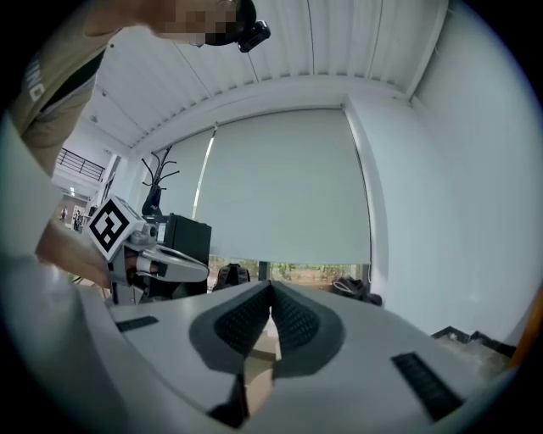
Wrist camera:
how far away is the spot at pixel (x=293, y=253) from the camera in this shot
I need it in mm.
Looks like 1026 mm.
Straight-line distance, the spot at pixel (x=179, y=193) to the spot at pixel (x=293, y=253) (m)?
Straight line: 1.609 m.
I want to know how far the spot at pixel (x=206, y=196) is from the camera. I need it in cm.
That's 134.1 cm.
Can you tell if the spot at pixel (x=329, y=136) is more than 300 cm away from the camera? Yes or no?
No
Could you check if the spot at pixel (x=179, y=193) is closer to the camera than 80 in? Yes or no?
Yes
